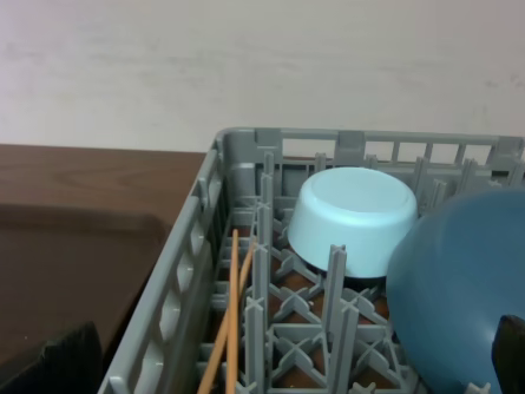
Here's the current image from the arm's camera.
Along the gripper's axis, how far is the wooden chopstick seen at (214, 361) ahead of the jaws? (Unit: centimetres)
Answer:
Approximately 12.0 centimeters.
In this wrist-cam shot, is the wooden chopstick seen at (214, 361) on the left or the right side of the fingers?
Answer:
My answer: left.
Homework: in the wrist camera image, how far above or below the gripper axis is the wooden chopstick seen at (214, 361)? (Unit: centimetres)
Answer:
It's 12.9 centimeters down.
